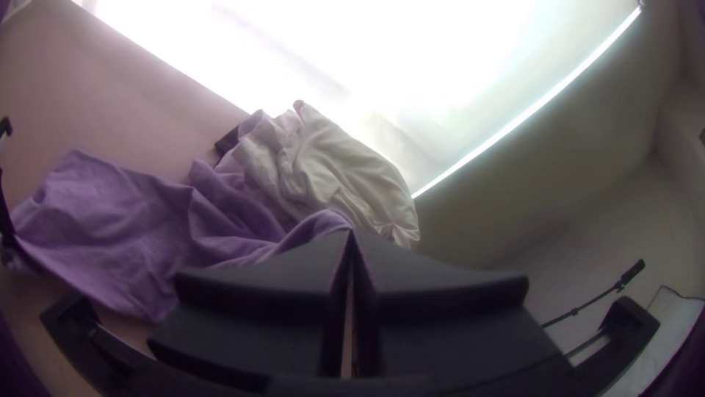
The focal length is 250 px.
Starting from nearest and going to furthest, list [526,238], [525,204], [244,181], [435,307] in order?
[435,307] < [244,181] < [525,204] < [526,238]

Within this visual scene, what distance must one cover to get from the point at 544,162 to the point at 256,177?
3.087 ft

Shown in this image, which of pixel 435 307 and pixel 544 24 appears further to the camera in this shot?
pixel 544 24

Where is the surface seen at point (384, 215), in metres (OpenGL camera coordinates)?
(0.053, -0.081, -0.427)

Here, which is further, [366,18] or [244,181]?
[366,18]

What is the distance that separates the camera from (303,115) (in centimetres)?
41.6

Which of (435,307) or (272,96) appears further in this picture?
(272,96)

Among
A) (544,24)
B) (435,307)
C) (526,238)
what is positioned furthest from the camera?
(526,238)

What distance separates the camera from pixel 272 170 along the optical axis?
1.084 ft

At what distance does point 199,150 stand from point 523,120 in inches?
33.60

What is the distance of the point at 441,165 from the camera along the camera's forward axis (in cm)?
80.1

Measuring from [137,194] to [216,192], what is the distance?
0.432 ft

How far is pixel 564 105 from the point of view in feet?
1.869

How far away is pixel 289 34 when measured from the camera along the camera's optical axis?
51.8 centimetres

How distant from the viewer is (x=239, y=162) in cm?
31.2

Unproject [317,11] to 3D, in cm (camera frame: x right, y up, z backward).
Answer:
(-8.0, 35.3, -48.4)

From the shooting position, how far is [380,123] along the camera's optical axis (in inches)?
27.34

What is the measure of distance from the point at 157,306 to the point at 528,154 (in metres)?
1.010

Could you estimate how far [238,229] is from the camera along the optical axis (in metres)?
0.291

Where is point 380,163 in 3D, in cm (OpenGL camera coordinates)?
(5.1, 1.0, -47.7)

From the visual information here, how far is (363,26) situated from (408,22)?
0.105 metres

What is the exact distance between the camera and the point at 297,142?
1.231 feet

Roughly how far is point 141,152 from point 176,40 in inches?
14.38
